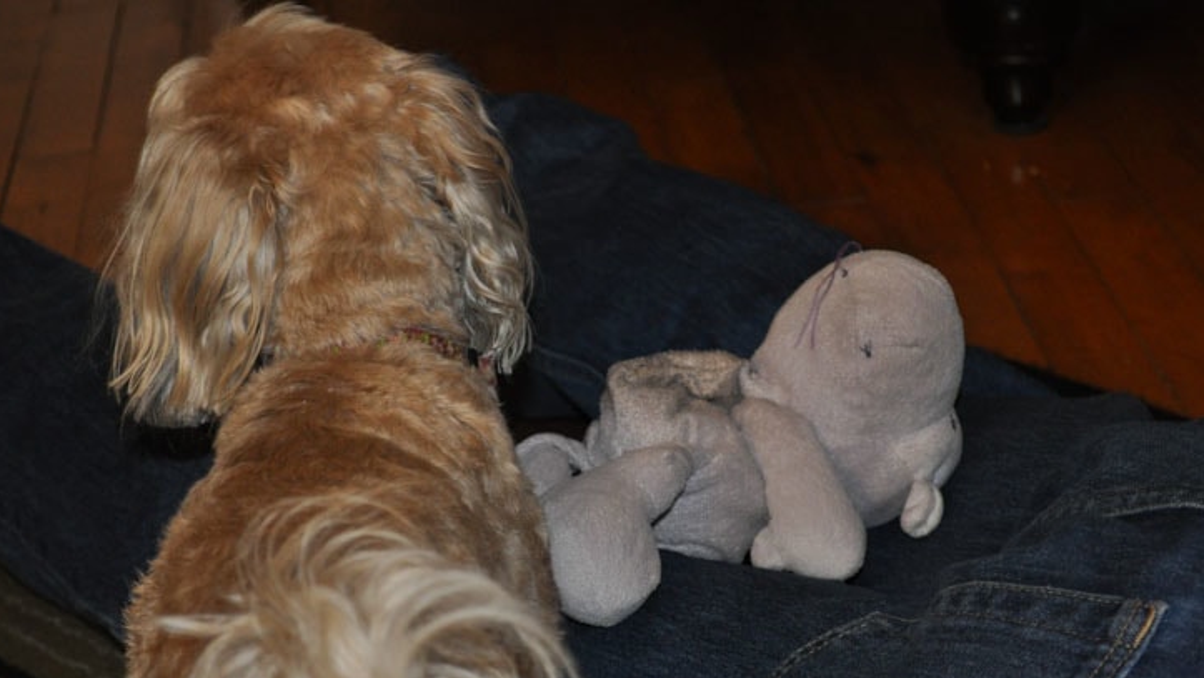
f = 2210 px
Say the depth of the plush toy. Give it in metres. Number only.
0.96
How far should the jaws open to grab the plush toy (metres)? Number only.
0.11
